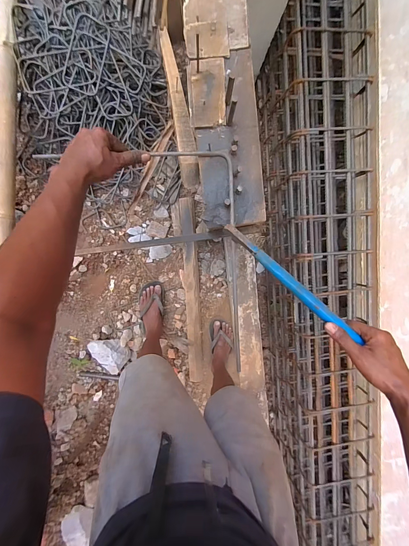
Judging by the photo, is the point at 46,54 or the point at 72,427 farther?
the point at 72,427

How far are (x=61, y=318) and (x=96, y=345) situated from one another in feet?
0.640

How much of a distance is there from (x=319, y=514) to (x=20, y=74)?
6.627 feet

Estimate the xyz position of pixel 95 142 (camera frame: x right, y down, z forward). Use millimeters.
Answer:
(-180, -215, 444)

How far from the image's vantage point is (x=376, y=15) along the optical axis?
2.833ft

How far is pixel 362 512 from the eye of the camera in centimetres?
108.7

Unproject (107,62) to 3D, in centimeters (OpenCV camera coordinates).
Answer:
(-39.0, -85.0, 108.7)

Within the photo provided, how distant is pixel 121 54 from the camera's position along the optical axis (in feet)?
3.565

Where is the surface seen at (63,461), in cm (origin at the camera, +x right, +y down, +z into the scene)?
(-64.1, 85.6, 122.3)

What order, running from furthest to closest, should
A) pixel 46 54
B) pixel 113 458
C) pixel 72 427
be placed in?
pixel 72 427
pixel 46 54
pixel 113 458

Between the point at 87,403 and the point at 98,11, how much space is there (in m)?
1.671

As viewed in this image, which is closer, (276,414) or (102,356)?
(102,356)

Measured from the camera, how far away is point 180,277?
1.333 m

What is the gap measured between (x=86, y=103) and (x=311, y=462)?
5.203 feet

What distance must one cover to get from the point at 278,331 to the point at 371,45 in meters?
1.063

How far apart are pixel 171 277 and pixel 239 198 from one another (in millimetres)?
851

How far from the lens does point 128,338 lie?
4.350 ft

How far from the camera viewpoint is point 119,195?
124.0 cm

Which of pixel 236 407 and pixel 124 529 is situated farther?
pixel 236 407

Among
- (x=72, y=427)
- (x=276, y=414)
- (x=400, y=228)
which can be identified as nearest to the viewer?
(x=400, y=228)

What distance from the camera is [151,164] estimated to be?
0.736 meters

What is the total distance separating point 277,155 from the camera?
3.336ft

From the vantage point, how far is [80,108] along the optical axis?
1.073m
